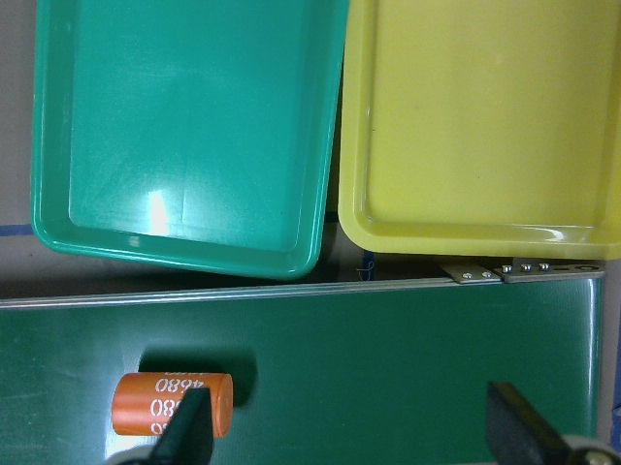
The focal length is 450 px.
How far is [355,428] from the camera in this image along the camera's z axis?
1.172 feet

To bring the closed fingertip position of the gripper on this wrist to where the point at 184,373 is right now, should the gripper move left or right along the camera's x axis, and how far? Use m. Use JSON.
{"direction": "left", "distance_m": 0.109}

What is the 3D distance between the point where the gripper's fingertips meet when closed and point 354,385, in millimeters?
203

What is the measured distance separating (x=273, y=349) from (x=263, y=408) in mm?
50

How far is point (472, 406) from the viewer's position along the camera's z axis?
1.159ft

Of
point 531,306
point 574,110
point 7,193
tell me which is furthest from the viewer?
point 7,193

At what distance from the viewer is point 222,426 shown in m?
0.329

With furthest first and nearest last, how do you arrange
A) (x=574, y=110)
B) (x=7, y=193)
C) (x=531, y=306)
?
(x=7, y=193), (x=574, y=110), (x=531, y=306)

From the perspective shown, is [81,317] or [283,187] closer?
[81,317]

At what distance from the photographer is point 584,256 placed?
37.7cm

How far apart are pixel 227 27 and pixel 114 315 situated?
0.253 m

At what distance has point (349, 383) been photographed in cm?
35.3

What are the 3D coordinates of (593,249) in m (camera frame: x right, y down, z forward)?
(0.235, 0.014, 0.376)

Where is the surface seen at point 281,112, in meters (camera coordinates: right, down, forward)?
(-0.026, -0.103, 0.389)

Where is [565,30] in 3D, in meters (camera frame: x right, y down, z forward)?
(0.211, -0.169, 0.375)

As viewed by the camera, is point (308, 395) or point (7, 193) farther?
point (7, 193)

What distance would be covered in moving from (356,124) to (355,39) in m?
0.065

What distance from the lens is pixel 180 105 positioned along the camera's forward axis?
39.1 cm

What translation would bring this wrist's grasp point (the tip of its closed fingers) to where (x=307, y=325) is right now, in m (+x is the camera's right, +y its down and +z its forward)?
(-0.016, 0.014, 0.188)

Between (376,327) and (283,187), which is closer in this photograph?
(376,327)

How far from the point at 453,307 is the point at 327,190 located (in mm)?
145

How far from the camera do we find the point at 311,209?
0.381m

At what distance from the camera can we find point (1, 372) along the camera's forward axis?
13.99 inches

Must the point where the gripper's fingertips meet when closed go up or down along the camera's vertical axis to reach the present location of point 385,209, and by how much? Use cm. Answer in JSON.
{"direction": "up", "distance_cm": 7.8}

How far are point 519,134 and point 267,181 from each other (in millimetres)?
222

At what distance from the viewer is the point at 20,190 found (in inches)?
16.12

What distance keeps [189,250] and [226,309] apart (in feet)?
0.259
